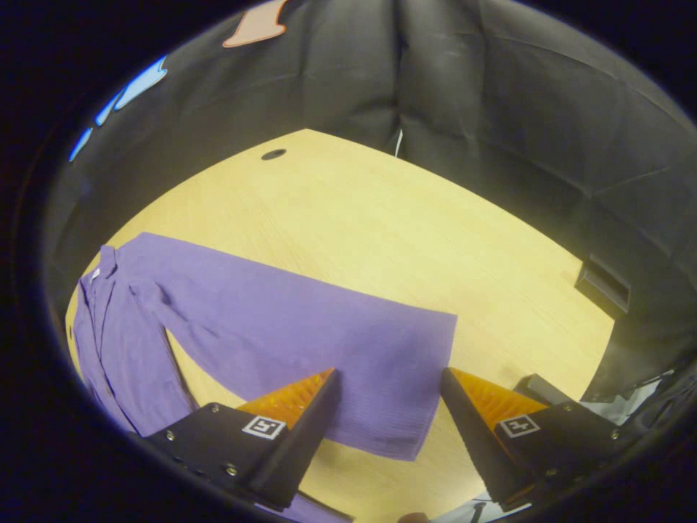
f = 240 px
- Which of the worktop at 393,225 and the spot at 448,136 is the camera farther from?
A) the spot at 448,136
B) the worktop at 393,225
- A
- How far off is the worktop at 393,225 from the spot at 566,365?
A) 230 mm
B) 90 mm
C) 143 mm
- A
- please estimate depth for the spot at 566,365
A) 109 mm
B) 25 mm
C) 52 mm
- A
